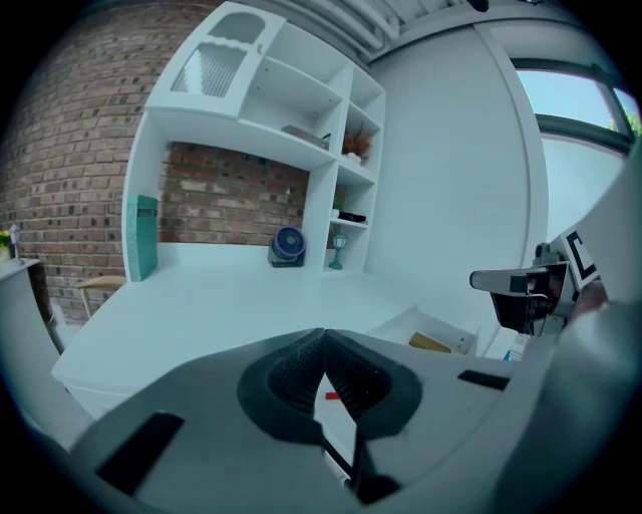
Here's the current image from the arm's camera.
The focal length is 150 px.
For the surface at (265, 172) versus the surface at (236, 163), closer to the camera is the surface at (236, 163).
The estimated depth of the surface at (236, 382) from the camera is 3.8 cm.
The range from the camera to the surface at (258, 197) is 71.8 cm.
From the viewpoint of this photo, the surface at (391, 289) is 61.3 cm away.
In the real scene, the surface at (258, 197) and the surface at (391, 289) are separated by 78.0 cm, point to point.
